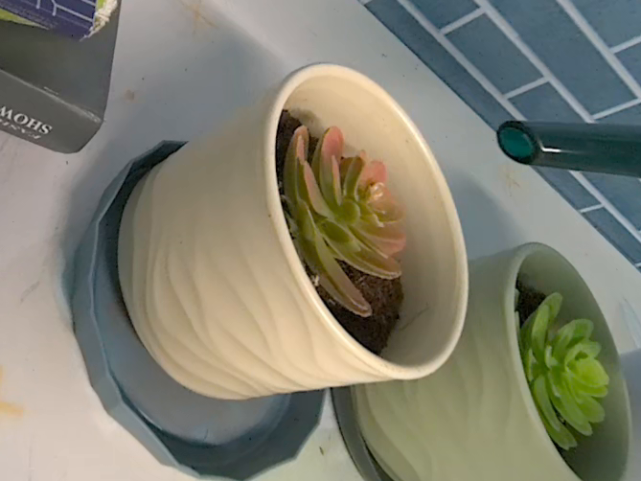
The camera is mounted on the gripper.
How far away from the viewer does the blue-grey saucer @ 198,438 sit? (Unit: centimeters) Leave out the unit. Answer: 26.3
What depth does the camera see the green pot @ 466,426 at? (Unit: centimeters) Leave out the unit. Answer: 30.1
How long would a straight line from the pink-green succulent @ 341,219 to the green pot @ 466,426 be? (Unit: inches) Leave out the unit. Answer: 4.6
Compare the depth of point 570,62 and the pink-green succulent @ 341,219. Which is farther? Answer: point 570,62
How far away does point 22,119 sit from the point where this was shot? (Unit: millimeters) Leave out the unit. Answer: 217
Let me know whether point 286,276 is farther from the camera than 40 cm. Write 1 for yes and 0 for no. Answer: 0
